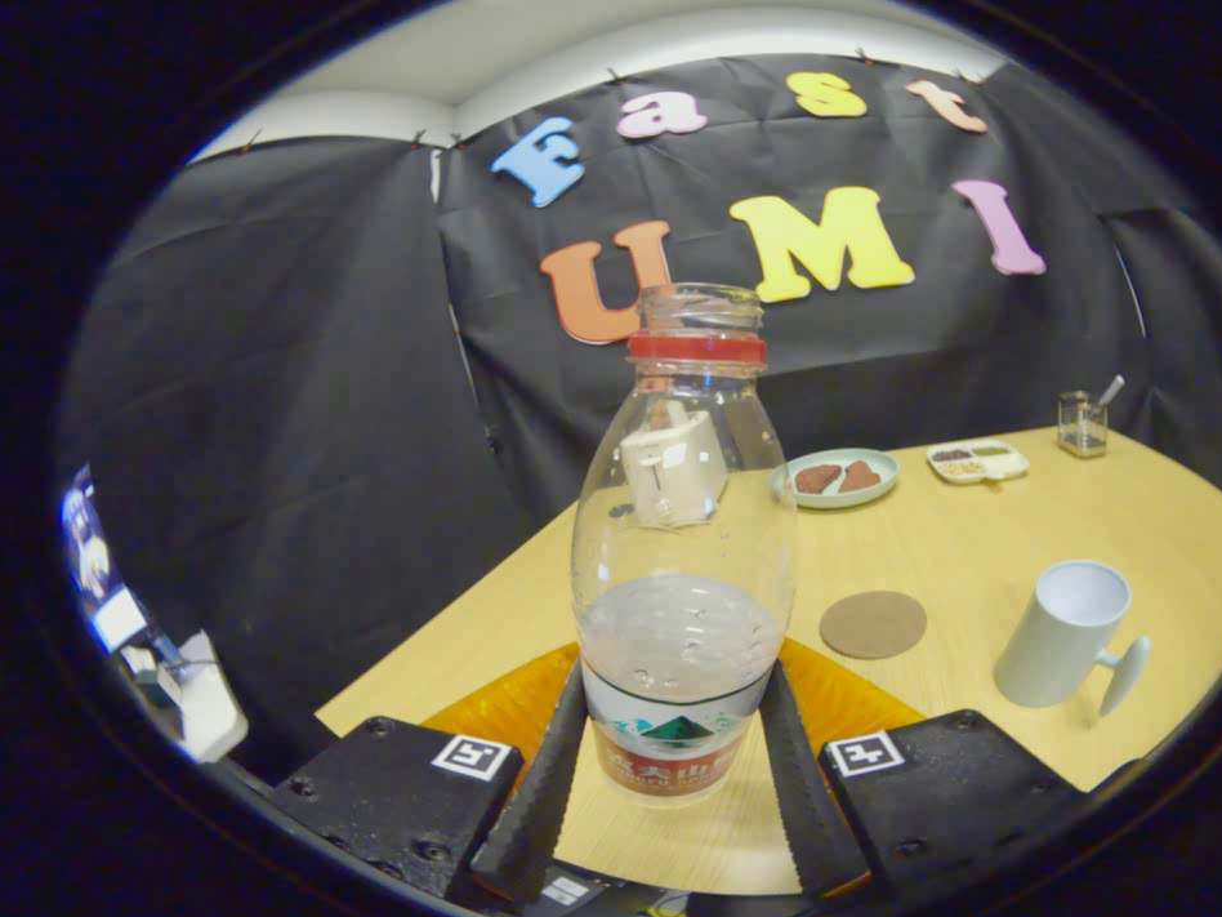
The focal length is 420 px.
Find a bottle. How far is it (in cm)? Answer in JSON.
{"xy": [685, 517], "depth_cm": 8.9}
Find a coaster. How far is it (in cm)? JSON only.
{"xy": [873, 623], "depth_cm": 31.5}
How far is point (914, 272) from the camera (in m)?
0.65
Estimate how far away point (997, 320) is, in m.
0.63
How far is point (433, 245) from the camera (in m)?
0.81
